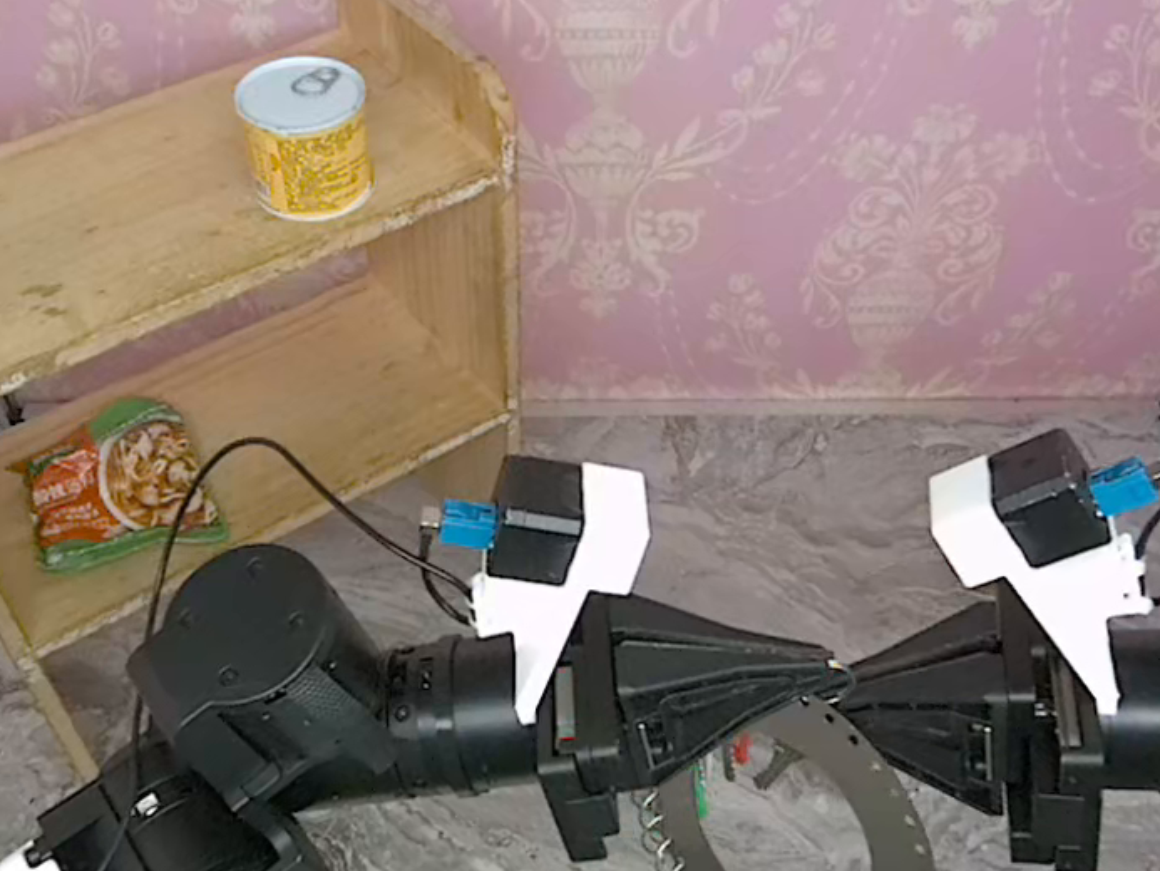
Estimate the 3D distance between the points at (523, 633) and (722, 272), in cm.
76.8
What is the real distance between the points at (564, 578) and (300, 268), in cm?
40.8
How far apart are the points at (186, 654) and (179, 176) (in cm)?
46.4
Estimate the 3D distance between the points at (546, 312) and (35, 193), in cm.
52.5
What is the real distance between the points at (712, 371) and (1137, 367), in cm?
42.5
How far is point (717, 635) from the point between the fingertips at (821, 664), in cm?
4.0
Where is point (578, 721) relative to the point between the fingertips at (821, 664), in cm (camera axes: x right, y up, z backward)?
-8.9, -1.5, 3.4
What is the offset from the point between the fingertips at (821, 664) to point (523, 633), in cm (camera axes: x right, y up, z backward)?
-10.7, 1.1, -0.2
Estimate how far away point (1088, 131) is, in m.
1.03
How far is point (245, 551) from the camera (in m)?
0.41
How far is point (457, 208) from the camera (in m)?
0.77
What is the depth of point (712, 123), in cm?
103.4
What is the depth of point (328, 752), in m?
0.42
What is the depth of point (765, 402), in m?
1.27
